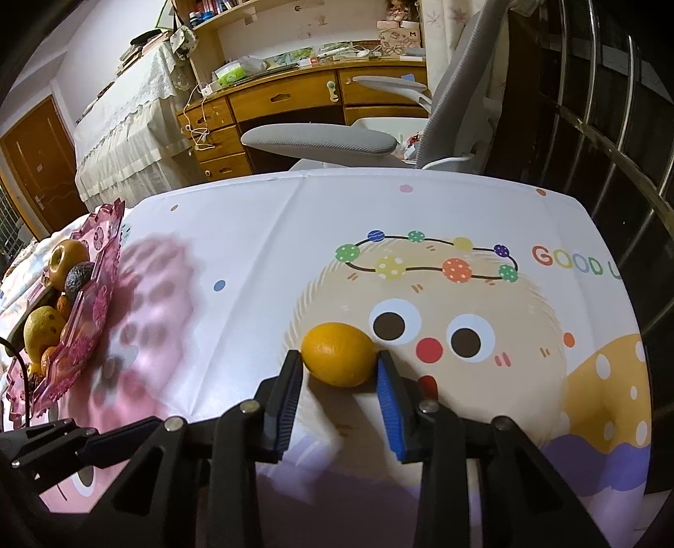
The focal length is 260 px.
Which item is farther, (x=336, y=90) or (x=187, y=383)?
(x=336, y=90)

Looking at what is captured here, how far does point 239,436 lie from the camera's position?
0.06 m

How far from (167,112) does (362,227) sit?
145.3 centimetres

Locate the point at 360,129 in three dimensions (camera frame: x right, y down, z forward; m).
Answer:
(0.029, -0.213, 0.293)

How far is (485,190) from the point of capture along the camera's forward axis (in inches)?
8.01

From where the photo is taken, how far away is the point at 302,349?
121 millimetres

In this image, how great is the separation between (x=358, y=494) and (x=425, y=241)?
16.2 centimetres

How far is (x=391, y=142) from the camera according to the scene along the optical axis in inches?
10.95

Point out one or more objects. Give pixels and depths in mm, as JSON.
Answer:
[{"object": "white cartoon cloth", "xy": [261, 252], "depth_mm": 193}]

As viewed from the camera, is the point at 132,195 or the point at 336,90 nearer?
the point at 336,90

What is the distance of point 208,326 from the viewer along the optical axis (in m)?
0.16

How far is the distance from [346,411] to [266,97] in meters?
1.12

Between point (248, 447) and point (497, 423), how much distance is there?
3.06 inches

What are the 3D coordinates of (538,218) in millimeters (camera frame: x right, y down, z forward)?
(180, -65, 174)

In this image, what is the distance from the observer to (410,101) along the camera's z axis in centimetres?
71.6

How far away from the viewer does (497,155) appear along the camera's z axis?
534 millimetres

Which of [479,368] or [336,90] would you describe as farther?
[336,90]

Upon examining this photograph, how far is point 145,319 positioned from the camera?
0.574ft
